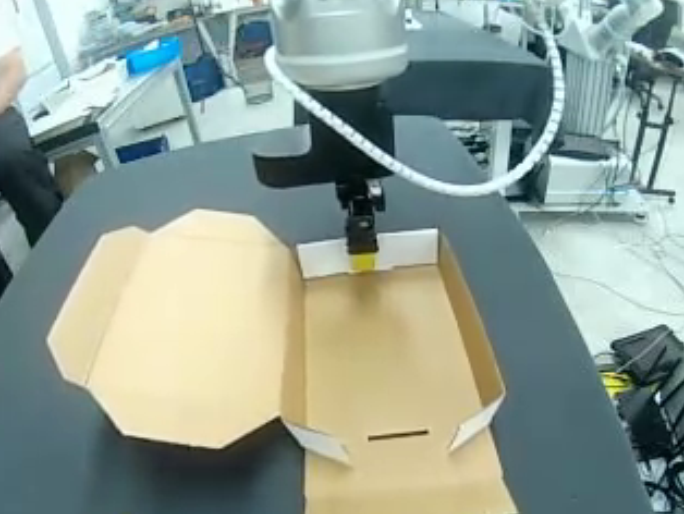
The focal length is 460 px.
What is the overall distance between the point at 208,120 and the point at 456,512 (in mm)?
3443

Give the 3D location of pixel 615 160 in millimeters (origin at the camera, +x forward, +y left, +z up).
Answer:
(1611, -1097, 458)

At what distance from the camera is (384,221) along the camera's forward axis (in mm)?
542

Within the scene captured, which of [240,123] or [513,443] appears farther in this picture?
[240,123]

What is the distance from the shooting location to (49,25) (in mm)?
3261

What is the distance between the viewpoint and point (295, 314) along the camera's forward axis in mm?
394

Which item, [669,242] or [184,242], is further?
[669,242]

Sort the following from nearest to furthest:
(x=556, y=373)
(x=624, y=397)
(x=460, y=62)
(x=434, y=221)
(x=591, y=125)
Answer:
(x=556, y=373)
(x=434, y=221)
(x=624, y=397)
(x=460, y=62)
(x=591, y=125)

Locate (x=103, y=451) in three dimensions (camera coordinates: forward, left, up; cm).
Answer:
(32.4, 20.3, -15.6)

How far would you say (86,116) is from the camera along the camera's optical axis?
1.23 meters

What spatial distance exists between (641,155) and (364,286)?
247.9cm

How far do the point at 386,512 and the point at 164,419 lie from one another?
159mm

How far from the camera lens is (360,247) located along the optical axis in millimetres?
426

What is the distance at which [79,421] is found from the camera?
0.35m

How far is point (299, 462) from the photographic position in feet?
1.00

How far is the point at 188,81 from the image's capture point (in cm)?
375.5

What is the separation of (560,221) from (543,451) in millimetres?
1725

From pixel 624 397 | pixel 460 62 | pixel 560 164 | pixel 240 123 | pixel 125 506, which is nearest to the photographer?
pixel 125 506

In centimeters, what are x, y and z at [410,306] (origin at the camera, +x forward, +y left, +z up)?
(42.5, -6.4, -4.5)

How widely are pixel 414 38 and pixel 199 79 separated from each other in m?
2.88

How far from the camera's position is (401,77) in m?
1.19

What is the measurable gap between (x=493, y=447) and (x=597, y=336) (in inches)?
49.23
